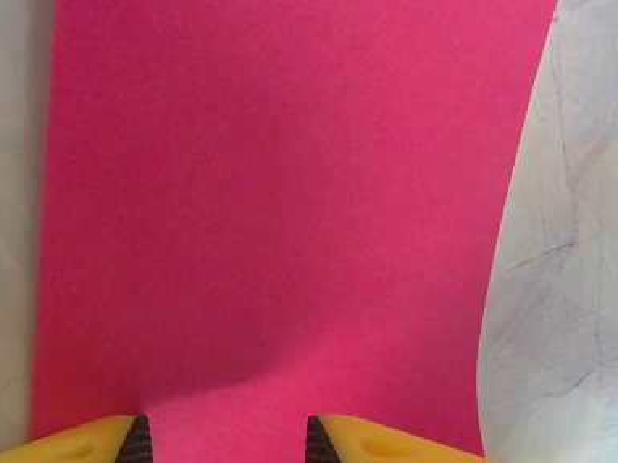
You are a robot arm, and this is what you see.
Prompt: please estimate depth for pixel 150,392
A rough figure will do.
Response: about 4 inches

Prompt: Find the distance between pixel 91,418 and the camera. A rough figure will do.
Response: about 3 inches

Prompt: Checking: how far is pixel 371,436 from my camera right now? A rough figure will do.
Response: about 3 inches

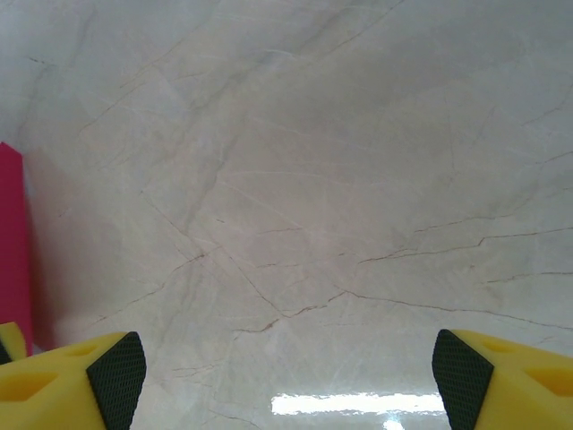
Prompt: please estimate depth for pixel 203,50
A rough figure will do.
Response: about 8 inches

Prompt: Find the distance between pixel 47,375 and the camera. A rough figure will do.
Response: about 3 inches

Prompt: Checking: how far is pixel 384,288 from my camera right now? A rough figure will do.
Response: about 6 inches

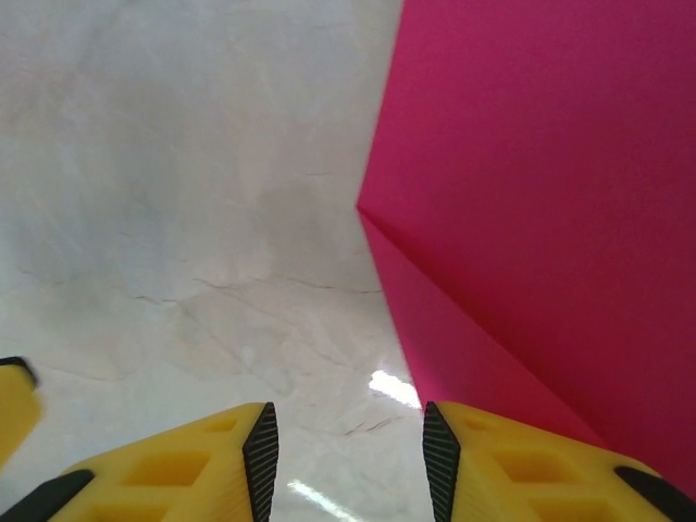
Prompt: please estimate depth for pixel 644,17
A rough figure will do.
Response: about 3 inches

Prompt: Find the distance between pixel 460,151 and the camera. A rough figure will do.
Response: about 4 inches

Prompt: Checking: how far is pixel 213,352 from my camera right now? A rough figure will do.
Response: about 6 inches

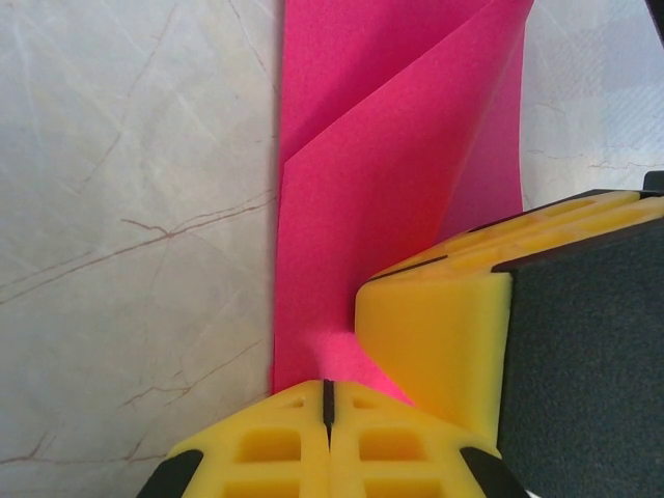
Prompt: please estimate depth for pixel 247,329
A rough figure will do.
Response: about 3 inches

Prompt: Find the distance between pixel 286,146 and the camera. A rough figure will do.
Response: about 3 inches

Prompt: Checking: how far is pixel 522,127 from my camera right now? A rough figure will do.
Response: about 5 inches

